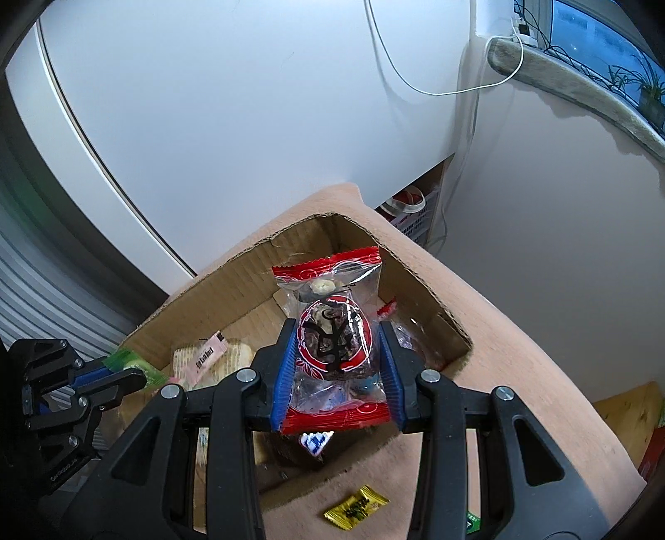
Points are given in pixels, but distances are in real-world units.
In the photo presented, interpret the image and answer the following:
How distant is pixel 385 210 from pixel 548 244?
44.0cm

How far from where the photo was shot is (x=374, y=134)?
1.146 feet

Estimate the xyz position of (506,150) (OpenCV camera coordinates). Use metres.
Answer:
(0.385, -0.254, 0.436)

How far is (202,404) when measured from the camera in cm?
6.5

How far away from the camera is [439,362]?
173 millimetres

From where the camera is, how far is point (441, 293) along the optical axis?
8.92 inches

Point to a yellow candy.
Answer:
(357, 506)

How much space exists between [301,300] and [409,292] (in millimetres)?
97

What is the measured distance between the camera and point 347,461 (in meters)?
0.12

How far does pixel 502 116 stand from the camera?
38.9 cm

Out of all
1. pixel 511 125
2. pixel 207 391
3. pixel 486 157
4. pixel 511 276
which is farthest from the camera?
pixel 511 276

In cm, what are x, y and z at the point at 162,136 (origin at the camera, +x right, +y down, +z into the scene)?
(-15.3, -11.3, 16.9)

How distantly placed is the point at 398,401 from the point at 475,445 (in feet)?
0.53

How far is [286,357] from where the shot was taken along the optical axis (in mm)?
90

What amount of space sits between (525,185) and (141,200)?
26.83 inches

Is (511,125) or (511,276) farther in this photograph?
(511,276)

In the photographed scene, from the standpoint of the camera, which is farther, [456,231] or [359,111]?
[456,231]

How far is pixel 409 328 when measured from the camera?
18.0 centimetres

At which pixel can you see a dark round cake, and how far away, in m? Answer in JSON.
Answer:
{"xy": [332, 327], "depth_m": 0.104}
